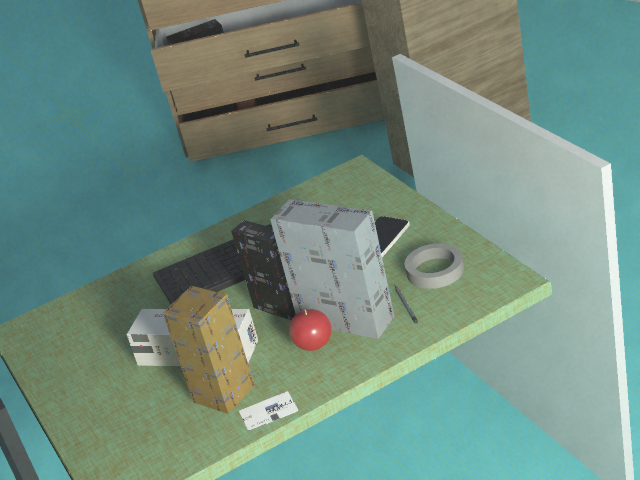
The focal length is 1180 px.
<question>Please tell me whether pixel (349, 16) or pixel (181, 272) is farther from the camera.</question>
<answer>pixel (349, 16)</answer>
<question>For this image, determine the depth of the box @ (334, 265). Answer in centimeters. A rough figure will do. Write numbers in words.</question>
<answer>one hundred ninety-three centimetres</answer>
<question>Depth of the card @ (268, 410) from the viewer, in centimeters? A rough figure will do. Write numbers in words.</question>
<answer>one hundred eighty-nine centimetres</answer>
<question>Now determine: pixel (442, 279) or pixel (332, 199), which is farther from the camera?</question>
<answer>pixel (332, 199)</answer>
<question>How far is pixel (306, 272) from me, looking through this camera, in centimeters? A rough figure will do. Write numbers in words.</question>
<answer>one hundred ninety-eight centimetres</answer>
